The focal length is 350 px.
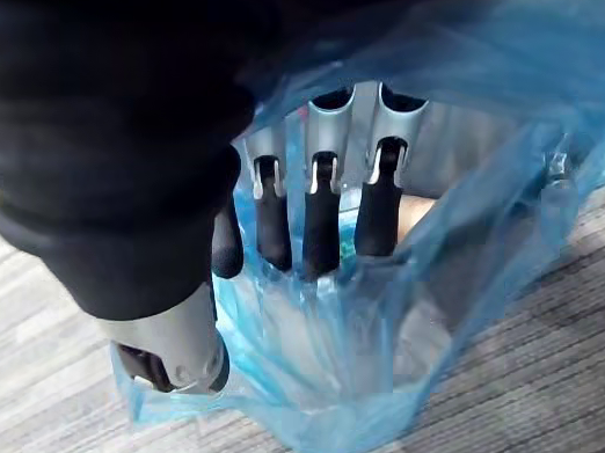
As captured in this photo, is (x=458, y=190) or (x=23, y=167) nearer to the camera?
(x=23, y=167)

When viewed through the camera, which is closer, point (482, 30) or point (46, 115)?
point (46, 115)

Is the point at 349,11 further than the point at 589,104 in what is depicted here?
No

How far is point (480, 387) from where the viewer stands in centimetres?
29.4

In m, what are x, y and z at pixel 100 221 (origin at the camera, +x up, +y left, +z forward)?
(0.001, 0.030, 0.051)

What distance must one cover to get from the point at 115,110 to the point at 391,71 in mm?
57

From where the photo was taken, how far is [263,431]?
328mm

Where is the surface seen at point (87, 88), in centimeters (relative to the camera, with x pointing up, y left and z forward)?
(1.6, 2.5, 4.0)

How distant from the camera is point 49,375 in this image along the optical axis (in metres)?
0.45

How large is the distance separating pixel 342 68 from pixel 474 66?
0.03 meters

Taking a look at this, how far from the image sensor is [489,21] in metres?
0.07

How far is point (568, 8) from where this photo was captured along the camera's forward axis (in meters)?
0.07

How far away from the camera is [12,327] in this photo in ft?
1.73

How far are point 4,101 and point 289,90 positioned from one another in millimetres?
53

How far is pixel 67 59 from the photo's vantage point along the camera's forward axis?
0.124 ft

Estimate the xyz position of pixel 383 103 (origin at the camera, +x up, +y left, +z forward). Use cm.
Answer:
(3.5, -2.3, 10.3)

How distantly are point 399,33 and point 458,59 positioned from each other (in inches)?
0.63

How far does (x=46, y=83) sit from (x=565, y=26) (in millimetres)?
89

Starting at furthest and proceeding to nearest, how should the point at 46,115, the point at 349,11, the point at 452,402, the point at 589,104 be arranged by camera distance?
the point at 452,402 → the point at 589,104 → the point at 349,11 → the point at 46,115

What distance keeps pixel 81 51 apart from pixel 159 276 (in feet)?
0.12

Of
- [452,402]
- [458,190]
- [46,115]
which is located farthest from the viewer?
[452,402]

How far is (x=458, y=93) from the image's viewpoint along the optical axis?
0.281 feet

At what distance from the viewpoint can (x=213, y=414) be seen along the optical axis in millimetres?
351
